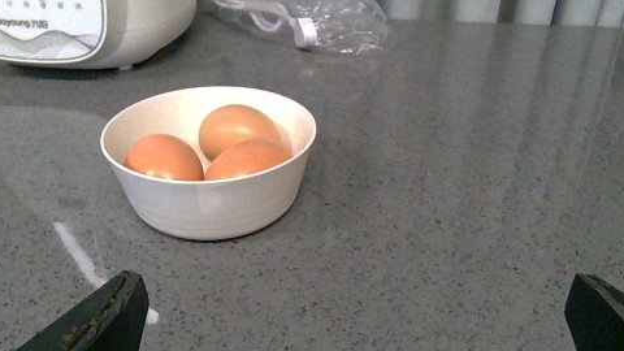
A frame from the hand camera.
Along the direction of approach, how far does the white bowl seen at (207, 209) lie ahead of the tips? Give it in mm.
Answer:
Roughly 136 mm ahead of the tips.
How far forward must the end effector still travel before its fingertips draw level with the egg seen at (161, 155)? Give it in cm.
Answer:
16.8 cm more.
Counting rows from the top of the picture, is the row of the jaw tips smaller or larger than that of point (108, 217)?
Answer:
The row number is larger for the jaw tips.
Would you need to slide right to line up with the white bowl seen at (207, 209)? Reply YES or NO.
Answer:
NO.
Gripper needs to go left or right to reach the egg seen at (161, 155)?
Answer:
For the egg seen at (161, 155), it's left.
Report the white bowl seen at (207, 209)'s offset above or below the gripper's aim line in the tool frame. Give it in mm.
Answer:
Move the gripper 75 mm down.
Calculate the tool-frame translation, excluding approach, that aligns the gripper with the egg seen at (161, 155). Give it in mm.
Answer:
You'd move 85 mm left and 61 mm down.
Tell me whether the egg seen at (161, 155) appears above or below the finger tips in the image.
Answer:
In the image, the egg seen at (161, 155) is above the finger tips.
